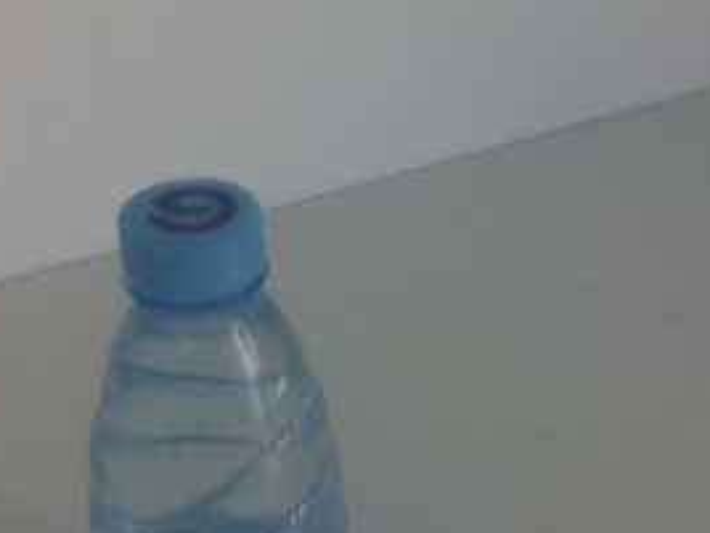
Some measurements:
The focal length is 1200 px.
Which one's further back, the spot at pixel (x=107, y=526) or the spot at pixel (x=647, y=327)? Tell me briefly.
the spot at pixel (x=647, y=327)
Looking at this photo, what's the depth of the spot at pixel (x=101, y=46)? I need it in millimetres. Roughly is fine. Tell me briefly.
Roughly 541 mm from the viewpoint.
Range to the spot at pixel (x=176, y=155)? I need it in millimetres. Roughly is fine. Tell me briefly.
Its depth is about 583 mm.
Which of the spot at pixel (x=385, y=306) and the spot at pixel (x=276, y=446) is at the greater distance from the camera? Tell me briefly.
The farther one is the spot at pixel (x=385, y=306).
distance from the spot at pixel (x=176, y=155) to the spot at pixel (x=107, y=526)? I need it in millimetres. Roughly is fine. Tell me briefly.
It's about 308 mm.
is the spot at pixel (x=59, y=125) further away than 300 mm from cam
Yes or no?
yes
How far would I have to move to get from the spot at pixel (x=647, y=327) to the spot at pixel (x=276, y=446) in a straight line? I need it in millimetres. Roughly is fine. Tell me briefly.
approx 275 mm
